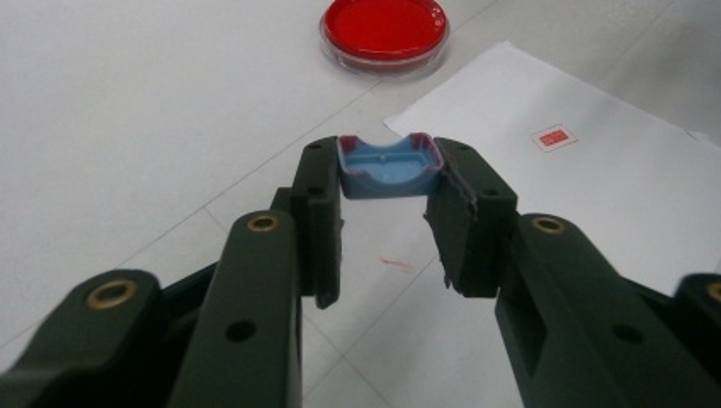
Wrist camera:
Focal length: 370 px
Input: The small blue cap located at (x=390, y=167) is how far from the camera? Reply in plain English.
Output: It's about 8.6 cm away.
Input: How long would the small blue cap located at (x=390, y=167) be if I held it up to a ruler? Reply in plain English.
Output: It measures roughly 2.3 cm.
